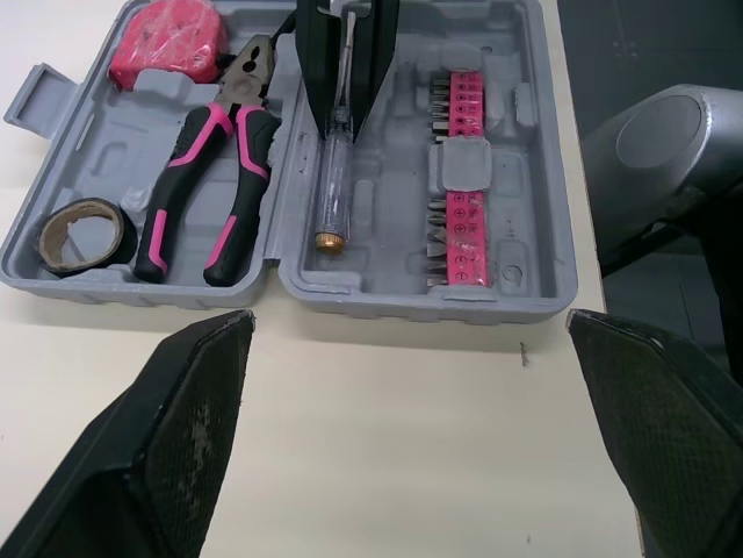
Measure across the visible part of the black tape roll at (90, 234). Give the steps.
Physical span ≈ 4.2 cm
Edge pixels: (38, 246), (133, 225)
Span in the image = √((133 − 38)² + (246 − 225)²) = 97 px
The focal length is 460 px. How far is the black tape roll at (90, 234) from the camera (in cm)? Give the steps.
Depth = focal length × physical span ÷ span in the image = 460 × 4.2 ÷ 97 = 19.9 cm
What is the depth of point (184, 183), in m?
0.21
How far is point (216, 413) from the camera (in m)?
0.08
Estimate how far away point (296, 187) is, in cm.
20.1
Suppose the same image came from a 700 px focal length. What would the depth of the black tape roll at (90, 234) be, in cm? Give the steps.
Depth = focal length × physical span ÷ span in the image = 700 × 4.2 ÷ 97 = 30.3 cm
